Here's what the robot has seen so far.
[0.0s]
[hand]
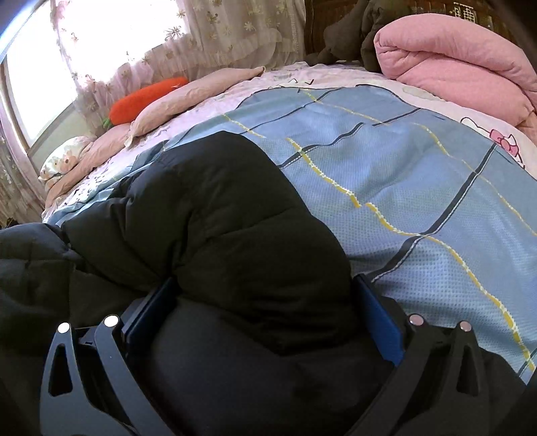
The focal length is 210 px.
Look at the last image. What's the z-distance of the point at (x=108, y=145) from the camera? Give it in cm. approximately 72.2 cm
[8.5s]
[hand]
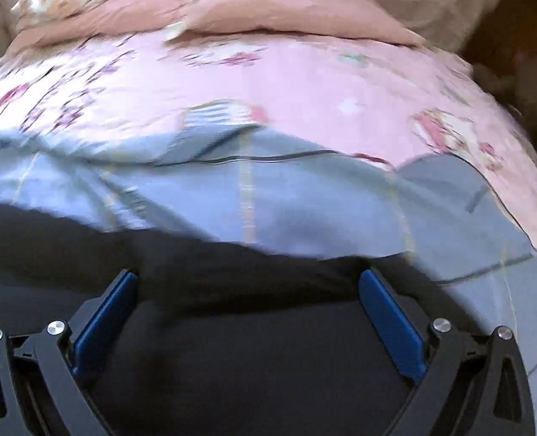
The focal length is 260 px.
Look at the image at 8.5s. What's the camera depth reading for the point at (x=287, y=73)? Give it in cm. approximately 39.6 cm
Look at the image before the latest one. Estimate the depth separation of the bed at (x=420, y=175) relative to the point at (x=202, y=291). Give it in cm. approximately 6.5 cm
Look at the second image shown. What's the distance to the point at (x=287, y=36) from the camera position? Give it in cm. approximately 50.8 cm
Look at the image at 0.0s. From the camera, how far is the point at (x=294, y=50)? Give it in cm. approximately 107.2 cm
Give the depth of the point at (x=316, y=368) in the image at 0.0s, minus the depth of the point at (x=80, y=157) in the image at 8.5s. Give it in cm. -16.6 cm
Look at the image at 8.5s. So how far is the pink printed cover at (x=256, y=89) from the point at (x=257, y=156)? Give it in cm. approximately 14.8 cm
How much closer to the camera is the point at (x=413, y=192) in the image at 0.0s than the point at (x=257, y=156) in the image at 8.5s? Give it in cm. 12.8 cm
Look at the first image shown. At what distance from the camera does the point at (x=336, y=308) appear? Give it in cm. approximately 8.7 cm
